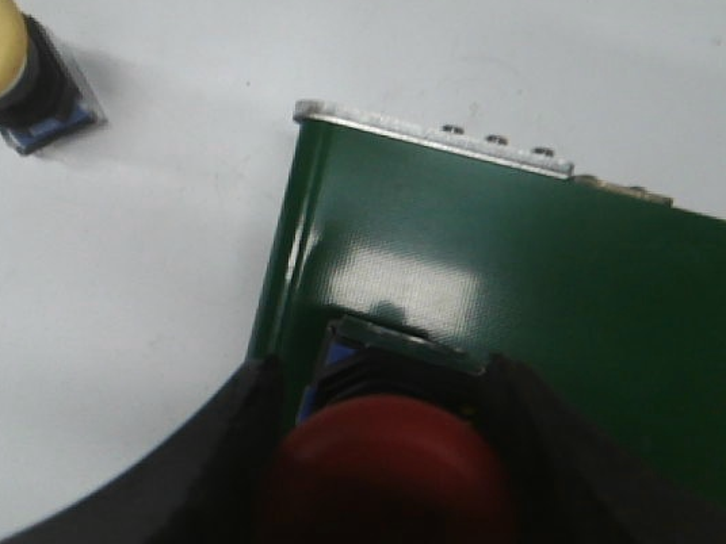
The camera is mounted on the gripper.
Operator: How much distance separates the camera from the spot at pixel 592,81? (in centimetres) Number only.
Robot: 26.7
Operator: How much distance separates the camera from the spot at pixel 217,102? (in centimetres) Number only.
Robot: 25.3
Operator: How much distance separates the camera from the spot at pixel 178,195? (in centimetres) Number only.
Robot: 25.2
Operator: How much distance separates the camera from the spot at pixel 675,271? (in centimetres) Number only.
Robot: 19.6
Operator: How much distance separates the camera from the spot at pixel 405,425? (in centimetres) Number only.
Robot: 10.2
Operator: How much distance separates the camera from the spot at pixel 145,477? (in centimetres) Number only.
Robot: 8.3
